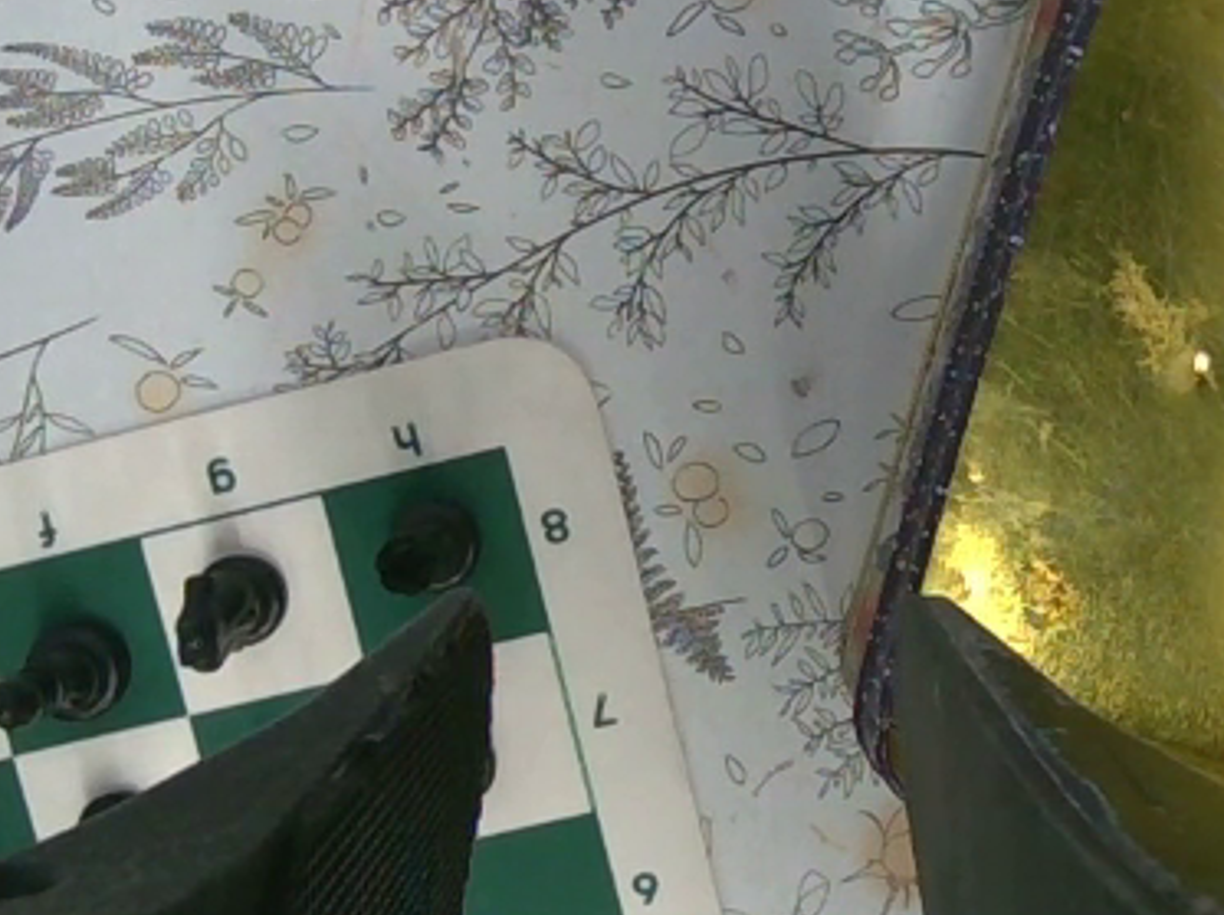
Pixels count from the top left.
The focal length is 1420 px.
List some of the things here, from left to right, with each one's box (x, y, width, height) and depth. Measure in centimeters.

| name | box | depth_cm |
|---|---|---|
| black chess piece | [174, 554, 115, 118] | 26.2 |
| black chess piece | [374, 498, 108, 99] | 25.8 |

